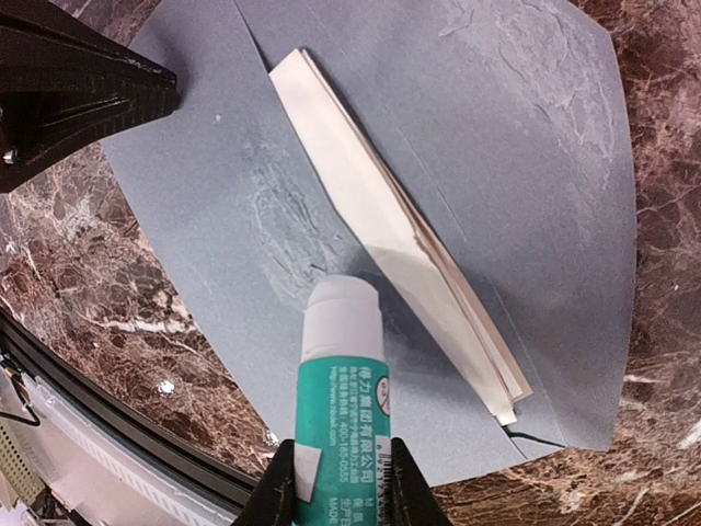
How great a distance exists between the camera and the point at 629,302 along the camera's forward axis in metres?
0.09

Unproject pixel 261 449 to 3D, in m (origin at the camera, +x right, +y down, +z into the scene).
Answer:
(-0.039, 0.091, 0.166)

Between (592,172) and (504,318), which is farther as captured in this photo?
(504,318)

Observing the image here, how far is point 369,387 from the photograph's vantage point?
8.1 cm

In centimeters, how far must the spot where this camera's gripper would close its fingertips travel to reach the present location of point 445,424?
4.6

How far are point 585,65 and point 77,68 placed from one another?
14.1 cm

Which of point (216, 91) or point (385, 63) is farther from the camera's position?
point (216, 91)

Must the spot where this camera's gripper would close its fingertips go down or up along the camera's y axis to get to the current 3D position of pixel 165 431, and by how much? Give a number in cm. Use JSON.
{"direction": "down", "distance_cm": 5.1}

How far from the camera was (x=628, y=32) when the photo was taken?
6.5cm

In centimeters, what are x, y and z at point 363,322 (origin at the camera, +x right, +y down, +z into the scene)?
(0.6, 1.4, 9.1)

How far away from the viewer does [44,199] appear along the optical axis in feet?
0.59

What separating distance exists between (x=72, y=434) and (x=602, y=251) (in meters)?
0.43

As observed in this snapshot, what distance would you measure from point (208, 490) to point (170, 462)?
32 mm

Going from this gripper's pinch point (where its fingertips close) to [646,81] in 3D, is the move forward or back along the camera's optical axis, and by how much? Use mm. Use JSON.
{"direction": "back", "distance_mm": 26}

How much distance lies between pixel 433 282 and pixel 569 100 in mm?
64

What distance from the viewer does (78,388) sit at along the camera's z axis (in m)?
0.24

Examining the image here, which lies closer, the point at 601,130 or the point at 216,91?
the point at 601,130

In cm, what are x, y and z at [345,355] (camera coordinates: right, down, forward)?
(0.1, 2.1, 8.4)

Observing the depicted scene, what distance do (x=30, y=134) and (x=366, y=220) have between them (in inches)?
5.03

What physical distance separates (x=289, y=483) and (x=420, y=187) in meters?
0.08

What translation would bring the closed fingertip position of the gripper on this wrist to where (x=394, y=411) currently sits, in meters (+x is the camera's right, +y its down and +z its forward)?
(0.019, 0.001, 0.033)

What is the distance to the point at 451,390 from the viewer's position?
0.12 metres

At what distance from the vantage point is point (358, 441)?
2.90 inches

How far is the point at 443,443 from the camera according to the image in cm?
12.4

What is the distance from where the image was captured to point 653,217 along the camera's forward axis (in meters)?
0.08
